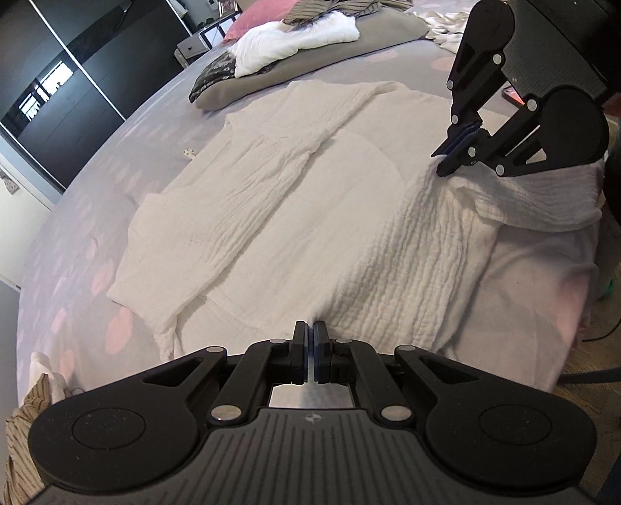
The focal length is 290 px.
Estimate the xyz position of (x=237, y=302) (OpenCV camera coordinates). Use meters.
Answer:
(-0.072, 0.042, 0.269)

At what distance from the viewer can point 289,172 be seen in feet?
1.072

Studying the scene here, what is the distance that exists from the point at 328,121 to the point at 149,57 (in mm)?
2424

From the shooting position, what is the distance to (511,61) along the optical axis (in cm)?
11.5

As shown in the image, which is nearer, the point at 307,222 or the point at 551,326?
the point at 551,326

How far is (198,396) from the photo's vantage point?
70mm

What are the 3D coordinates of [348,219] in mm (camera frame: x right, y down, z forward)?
(34, -38, 276)

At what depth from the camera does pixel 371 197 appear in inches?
11.06

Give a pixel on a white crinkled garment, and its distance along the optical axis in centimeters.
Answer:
[271,202], 31.5 centimeters

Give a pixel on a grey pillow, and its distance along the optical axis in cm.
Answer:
(310, 62), 50.5 cm

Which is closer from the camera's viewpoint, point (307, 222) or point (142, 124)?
point (307, 222)

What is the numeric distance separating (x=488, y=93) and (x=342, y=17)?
0.506m

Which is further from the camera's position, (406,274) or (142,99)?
(142,99)

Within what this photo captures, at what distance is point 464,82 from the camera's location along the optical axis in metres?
0.160

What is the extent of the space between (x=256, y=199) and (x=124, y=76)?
95.61 inches

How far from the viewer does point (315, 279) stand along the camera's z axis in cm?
25.2

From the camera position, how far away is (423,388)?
2.78 inches

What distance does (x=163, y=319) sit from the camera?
0.273 m

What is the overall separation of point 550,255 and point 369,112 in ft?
0.971
